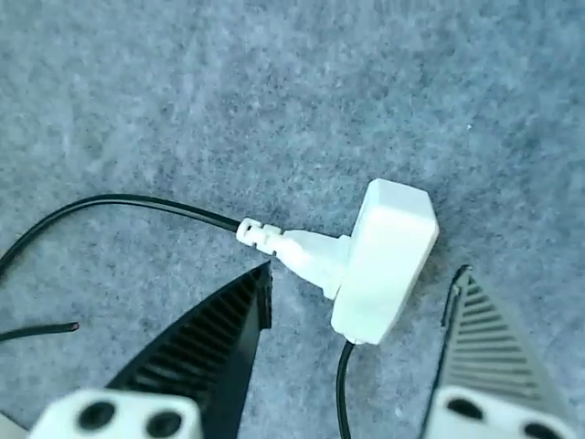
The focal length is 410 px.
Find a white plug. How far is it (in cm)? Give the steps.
Position in the image: (368, 270)
Endpoints: (310, 282), (401, 184)
Apparent size = √((401 - 310)² + (282 - 184)²) = 134 px
True size ≈ 4.5 cm
Depth = focal length · true size / apparent size = 410 · 4.5 / 134 = 13.8 cm
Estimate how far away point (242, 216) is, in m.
0.154
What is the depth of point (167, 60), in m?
0.137
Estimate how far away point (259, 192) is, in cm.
15.0
